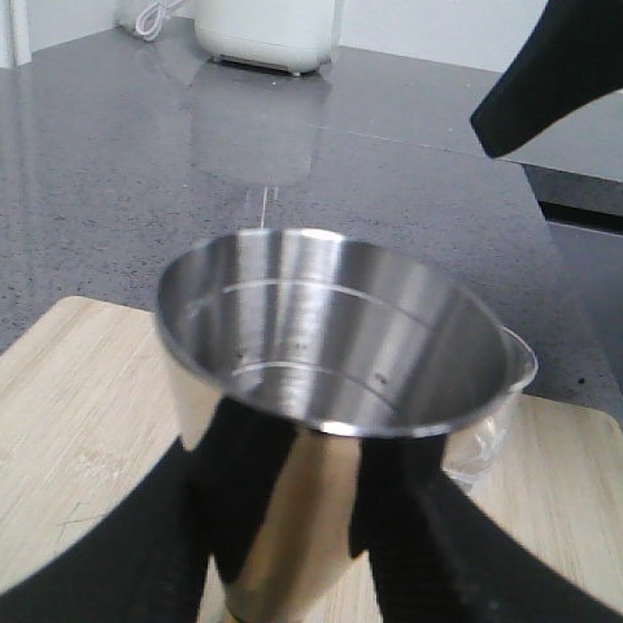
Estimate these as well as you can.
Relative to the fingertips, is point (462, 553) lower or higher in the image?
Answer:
lower
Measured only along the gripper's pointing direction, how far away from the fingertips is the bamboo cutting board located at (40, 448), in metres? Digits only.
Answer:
0.108
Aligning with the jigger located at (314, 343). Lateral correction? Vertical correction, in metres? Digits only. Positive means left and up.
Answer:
[-0.003, 0.025]
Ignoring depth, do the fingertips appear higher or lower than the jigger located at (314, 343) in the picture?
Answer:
lower
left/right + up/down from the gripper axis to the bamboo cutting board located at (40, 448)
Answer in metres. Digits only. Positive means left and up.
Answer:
[0.093, -0.069]
